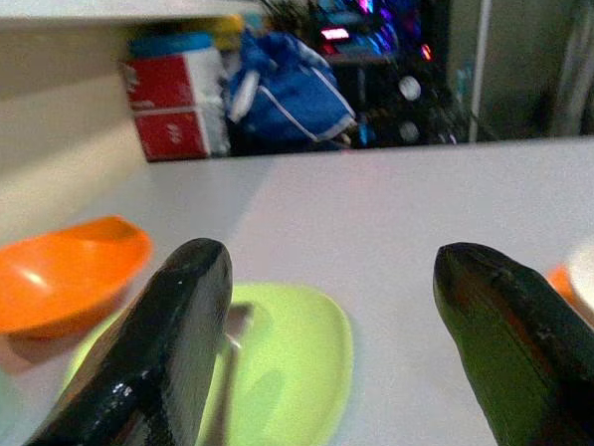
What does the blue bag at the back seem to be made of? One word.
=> Fabric
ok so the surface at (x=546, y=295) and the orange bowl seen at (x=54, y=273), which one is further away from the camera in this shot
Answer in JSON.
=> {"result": "orange bowl seen at (x=54, y=273)"}
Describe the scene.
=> Two dark gripper fingers reach over a pale tabletop, with a green plate between them and an orange bowl to the left. A utensil-like object lies on the plate, and part of a white, rounded object shows at the right edge. In the blurry background are a red and white box, a blue bag and dark equipment with colored lights.
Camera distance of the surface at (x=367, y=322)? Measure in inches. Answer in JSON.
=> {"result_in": 13.3}
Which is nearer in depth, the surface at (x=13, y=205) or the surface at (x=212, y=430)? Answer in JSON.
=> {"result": "surface at (x=212, y=430)"}
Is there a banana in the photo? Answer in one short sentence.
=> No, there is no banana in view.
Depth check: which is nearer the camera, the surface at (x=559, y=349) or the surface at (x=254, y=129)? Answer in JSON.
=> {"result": "surface at (x=559, y=349)"}
